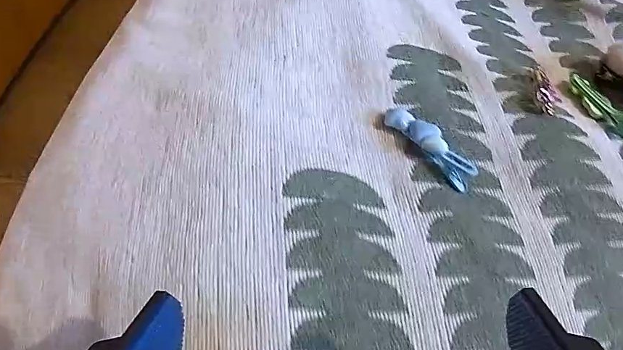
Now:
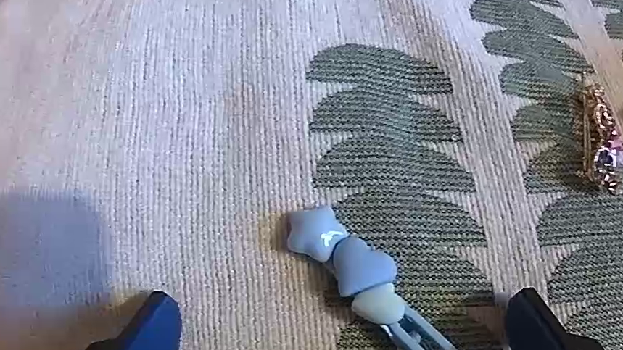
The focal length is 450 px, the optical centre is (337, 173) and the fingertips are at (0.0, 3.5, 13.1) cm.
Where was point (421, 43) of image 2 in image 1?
[443, 45]
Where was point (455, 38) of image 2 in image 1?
[462, 45]
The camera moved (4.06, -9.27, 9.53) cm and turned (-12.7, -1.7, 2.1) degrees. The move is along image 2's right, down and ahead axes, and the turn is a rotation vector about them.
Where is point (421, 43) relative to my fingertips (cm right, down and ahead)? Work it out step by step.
Same point in image 1: (443, 45)
Lens distortion: small
With the camera's turn undone = (443, 45) rotated by (12.7, 1.7, -2.1) degrees = (461, -78)
Parallax in y = -78 - 43 = -121 px
Pixels from centre = -78 - 173 = -251 px
Depth = (focal length * move down - pixels from centre * move ahead) / parallax = (450 * (-9.27) - (-251) * 9.53) / (-121) = (-4171.5 - (-2392.03)) / (-121) = -1779.47 / (-121) = 14.7 cm
Right of the camera ≈ 2.9 cm
Down from the camera ≈ -4.4 cm
Offset = (right, down, depth) - fingertips = (2.9, -4.4, 14.7) - (0.0, 3.5, 13.1) = (2.9, -7.9, 1.6) cm
If I closed now, would that point be between the fingertips? no
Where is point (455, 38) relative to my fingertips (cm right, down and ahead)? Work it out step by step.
Same point in image 1: (462, 45)
Lens distortion: small
With the camera's turn undone = (462, 45) rotated by (12.7, 1.7, -2.1) degrees = (482, -79)
Parallax in y = -79 - 38 = -117 px
Pixels from centre = -79 - 173 = -252 px
Depth = (focal length * move down - pixels from centre * move ahead) / parallax = (450 * (-9.27) - (-252) * 9.53) / (-117) = (-4171.5 - (-2401.56)) / (-117) = -1769.94 / (-117) = 15.1 cm
Right of the camera ≈ 4.2 cm
Down from the camera ≈ -4.8 cm
Offset = (right, down, depth) - fingertips = (4.2, -4.8, 15.1) - (0.0, 3.5, 13.1) = (4.2, -8.3, 2.0) cm
If I closed now, would that point be between the fingertips? no
